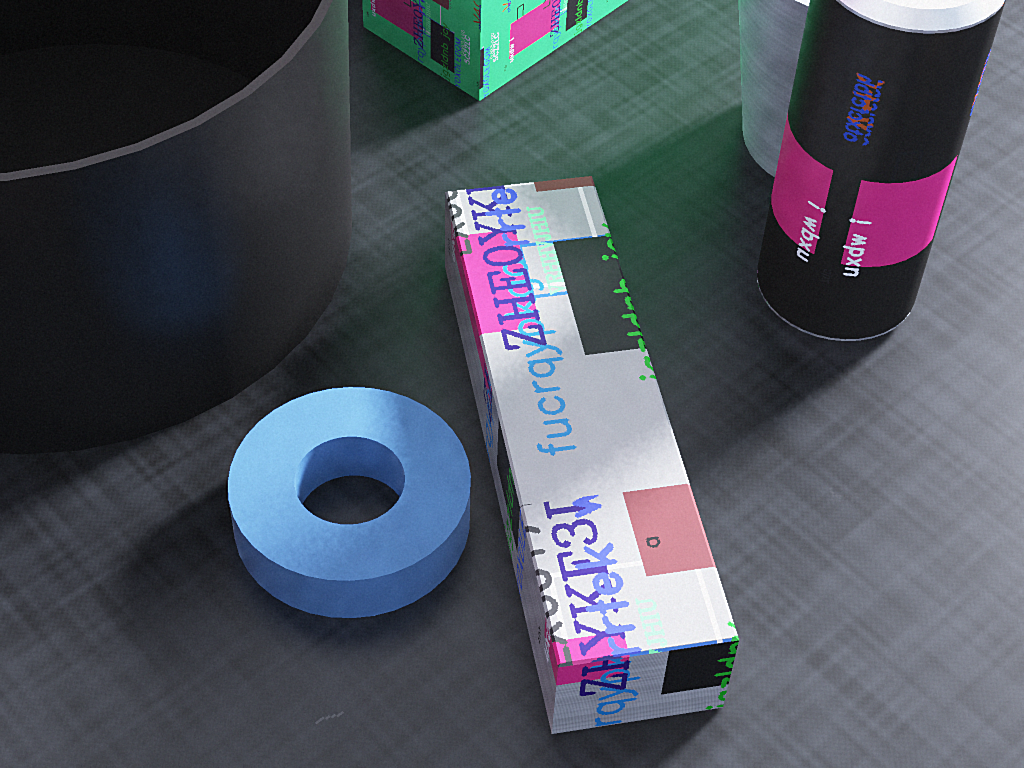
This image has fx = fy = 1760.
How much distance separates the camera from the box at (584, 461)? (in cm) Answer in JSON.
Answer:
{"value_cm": 49.4}
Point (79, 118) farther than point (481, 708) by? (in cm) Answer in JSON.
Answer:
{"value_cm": 14.5}
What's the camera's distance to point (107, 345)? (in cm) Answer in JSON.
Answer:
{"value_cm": 50.4}
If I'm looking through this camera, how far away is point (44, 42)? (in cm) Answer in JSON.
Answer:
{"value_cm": 65.1}
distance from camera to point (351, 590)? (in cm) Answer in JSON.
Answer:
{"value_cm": 49.0}
